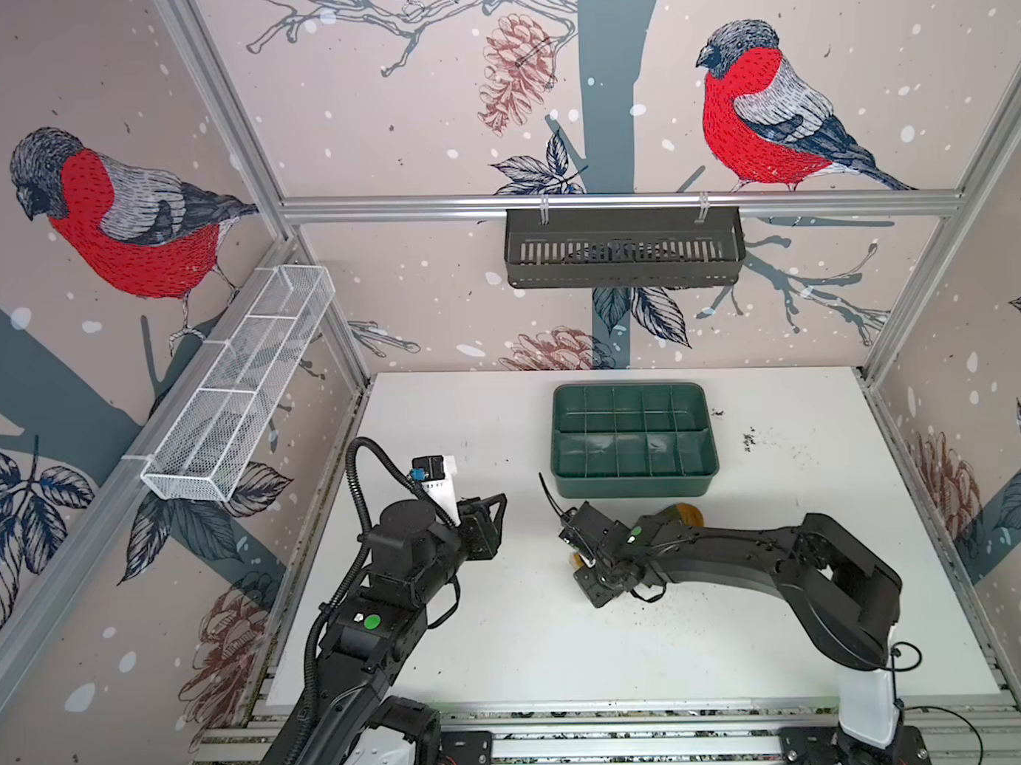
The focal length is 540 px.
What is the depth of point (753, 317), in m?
1.164
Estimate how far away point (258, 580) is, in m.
0.906
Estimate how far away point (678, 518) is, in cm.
96.6
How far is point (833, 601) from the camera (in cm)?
49.2
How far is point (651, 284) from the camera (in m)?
1.106
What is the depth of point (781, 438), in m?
1.114
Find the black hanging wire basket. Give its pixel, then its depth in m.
(547, 247), 0.952 m
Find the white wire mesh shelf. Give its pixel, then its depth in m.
(231, 382), 0.787 m
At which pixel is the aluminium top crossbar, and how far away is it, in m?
(295, 207), 0.938 m
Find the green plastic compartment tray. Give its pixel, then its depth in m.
(611, 440), 1.088 m
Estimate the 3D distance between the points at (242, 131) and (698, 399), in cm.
89.2
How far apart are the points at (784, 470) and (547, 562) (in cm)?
50.3
